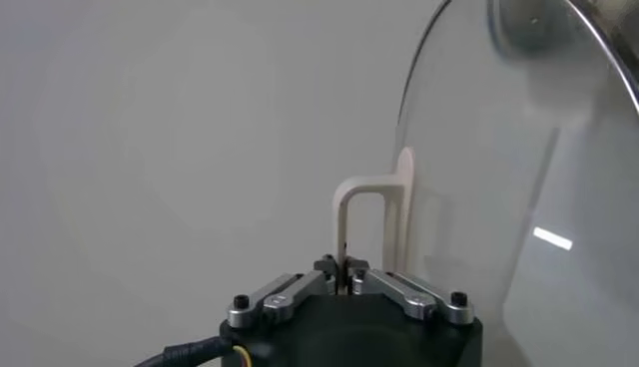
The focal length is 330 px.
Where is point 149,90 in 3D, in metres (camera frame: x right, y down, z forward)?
(-0.298, -0.166, 0.561)

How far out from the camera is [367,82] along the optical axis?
52.3cm

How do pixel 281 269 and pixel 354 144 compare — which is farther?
pixel 281 269

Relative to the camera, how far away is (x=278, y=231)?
0.612 metres

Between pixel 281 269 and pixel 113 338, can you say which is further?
pixel 113 338

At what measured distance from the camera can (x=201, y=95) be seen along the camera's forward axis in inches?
21.88

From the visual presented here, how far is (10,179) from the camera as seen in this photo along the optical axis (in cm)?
63.3

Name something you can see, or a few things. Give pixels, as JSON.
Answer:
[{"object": "lid glass", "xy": [519, 169]}]

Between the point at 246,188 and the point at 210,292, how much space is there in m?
0.241

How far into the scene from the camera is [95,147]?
0.600 metres

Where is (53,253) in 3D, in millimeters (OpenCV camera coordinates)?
(-563, 140, 679)

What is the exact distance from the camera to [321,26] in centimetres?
50.7

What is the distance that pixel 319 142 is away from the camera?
558mm

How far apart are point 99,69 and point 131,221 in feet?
0.928

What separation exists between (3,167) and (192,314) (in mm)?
461

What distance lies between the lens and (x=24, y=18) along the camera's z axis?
0.540 m

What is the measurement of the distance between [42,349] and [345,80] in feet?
2.979

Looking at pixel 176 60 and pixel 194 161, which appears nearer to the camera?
pixel 176 60
